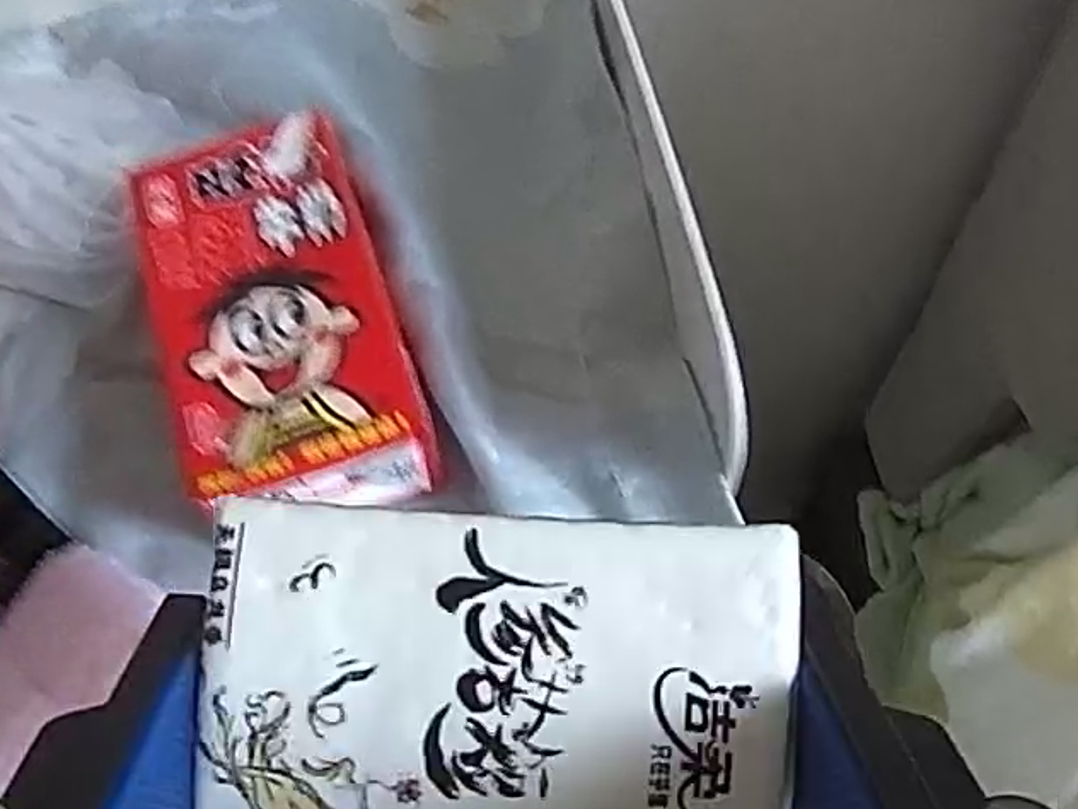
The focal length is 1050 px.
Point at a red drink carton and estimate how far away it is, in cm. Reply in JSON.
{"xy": [292, 383], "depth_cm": 20.7}
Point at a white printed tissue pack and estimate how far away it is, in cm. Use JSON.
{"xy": [509, 738], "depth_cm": 9.6}
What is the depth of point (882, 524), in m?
0.613
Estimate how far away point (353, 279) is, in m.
0.219
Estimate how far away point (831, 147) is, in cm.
43.5
